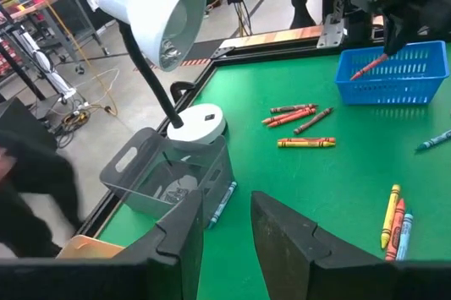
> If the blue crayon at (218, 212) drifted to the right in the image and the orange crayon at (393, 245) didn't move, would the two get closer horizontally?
yes
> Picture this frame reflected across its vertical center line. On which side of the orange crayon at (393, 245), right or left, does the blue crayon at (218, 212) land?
right
